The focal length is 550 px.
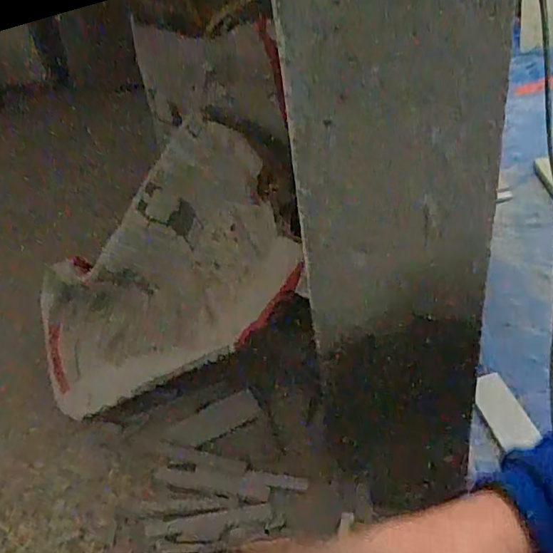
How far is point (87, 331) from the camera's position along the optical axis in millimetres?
802

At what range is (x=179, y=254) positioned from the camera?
755 mm

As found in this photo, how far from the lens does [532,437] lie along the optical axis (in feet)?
2.416

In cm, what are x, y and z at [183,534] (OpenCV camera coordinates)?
(-10.9, 30.3, 64.6)

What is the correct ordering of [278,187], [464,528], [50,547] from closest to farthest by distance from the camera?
[464,528]
[278,187]
[50,547]

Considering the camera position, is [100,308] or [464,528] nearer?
[464,528]

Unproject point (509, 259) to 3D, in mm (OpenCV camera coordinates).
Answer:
(428, -32, 1009)

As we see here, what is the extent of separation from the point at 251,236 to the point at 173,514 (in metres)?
0.349

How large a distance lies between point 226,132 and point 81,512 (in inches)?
19.71

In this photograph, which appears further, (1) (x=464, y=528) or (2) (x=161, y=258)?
(2) (x=161, y=258)

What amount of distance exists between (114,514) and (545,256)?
845 millimetres

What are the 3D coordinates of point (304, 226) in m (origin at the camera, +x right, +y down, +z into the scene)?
(0.023, -0.040, 0.449)

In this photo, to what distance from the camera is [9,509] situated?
27.81 inches

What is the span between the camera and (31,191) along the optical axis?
79.1 centimetres

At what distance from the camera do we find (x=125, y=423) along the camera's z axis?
30.13 inches

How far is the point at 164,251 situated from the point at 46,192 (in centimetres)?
19.8

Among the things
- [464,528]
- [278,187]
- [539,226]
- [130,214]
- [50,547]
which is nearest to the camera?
[464,528]

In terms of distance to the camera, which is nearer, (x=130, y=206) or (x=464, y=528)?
(x=464, y=528)

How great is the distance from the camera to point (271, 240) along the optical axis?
1.990 feet

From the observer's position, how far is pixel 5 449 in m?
0.777

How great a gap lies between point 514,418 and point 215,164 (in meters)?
0.528

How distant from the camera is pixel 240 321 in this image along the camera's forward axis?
2.204ft

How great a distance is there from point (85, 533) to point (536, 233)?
0.943 meters
